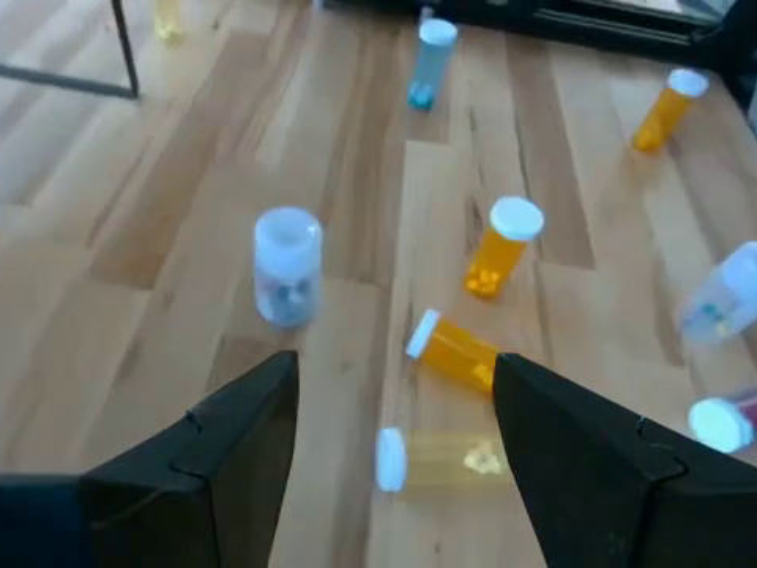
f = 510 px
1. Does the white cap located at (516, 215) have a width larger than 5.6 cm?
no
2. Can you tell how far the white cap located at (516, 215) is from the camera in centimetres? Number only.
26.4
3. Can you estimate how far the white cap located at (516, 215) is from the yellow bottle located at (688, 84) in centimetres? Number only.
22.3
